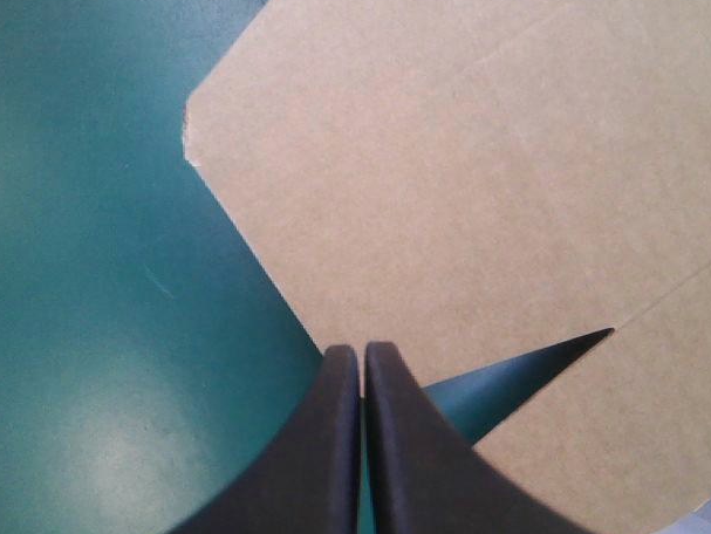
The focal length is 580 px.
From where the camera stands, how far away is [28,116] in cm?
25.9

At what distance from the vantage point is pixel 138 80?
0.26 meters

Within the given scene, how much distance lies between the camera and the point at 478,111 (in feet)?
0.67

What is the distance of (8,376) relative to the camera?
25.1 centimetres

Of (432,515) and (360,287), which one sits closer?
(432,515)

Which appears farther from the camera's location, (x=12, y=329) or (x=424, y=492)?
(x=12, y=329)

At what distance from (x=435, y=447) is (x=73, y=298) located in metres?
0.22

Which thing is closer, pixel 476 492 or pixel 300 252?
pixel 476 492

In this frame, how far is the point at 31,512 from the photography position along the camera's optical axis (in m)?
0.25

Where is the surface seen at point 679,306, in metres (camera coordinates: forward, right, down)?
(0.210, 0.116, 0.014)

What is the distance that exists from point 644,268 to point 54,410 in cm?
24.1

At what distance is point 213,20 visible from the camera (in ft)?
0.87

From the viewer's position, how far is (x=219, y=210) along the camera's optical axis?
25.8 centimetres

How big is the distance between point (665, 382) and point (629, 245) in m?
0.05

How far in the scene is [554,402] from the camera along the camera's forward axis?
21.5 centimetres

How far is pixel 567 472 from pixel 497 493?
165 millimetres

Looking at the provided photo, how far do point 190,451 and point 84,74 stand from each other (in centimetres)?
17.4

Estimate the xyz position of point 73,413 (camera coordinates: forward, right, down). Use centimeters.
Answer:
(25.1, -11.9, 6.2)

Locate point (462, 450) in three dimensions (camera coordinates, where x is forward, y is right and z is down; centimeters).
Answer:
(7.9, 1.4, 2.4)

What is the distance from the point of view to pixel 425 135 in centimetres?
20.5

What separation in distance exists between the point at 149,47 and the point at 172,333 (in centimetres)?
13.1
